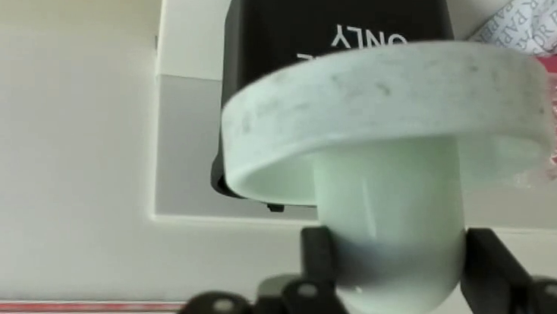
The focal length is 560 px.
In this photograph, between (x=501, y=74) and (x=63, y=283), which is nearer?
(x=501, y=74)

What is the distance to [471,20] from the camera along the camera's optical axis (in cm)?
52.9

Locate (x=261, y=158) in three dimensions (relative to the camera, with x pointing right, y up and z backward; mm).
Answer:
(-4, -1, -146)

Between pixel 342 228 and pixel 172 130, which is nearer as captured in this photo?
pixel 342 228

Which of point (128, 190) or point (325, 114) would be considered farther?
point (128, 190)

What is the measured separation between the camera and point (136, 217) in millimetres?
564

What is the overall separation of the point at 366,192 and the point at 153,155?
464 millimetres

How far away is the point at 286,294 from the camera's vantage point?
4.81 inches

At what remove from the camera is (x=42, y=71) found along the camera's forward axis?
1.932 ft

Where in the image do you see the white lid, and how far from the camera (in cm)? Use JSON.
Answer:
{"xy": [388, 98], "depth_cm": 13.2}

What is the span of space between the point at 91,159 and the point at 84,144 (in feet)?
0.055

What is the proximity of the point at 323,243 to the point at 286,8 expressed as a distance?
287mm

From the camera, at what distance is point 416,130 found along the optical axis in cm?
13.0

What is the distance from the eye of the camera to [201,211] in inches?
22.50

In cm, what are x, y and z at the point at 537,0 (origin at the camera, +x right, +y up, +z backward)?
(21.5, 12.9, -46.8)

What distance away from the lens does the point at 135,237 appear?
555 mm

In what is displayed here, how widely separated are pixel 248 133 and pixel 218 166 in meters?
0.280

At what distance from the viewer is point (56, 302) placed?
0.513 metres
